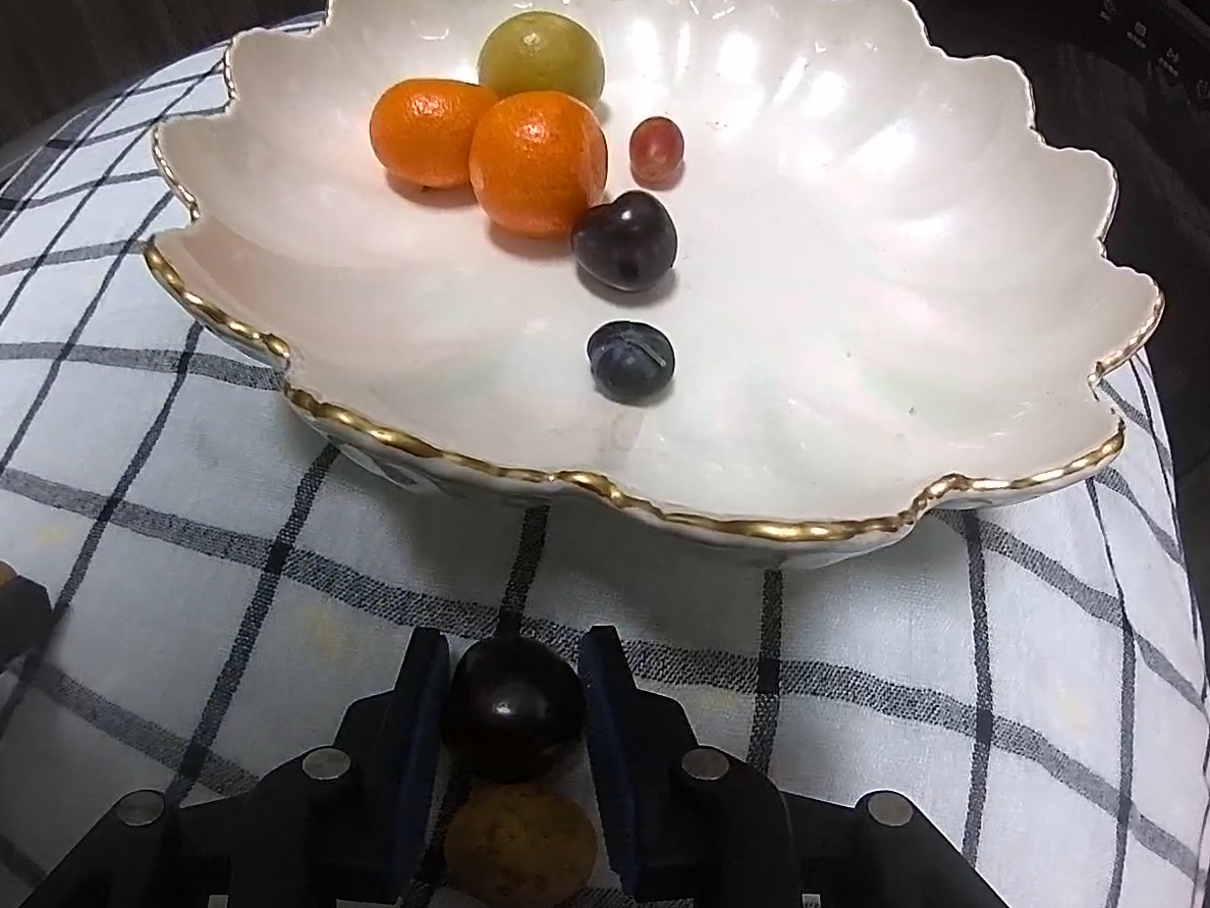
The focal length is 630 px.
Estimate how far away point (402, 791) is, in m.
0.07
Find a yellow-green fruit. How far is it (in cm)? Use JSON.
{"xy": [542, 58], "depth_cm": 18.3}
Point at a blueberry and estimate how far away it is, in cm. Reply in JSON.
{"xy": [631, 359], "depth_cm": 14.5}
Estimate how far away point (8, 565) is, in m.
0.13
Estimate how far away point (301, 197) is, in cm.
17.5
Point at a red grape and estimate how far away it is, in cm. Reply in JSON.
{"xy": [654, 148], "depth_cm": 18.5}
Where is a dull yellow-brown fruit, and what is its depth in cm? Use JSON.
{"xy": [521, 848], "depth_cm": 9.5}
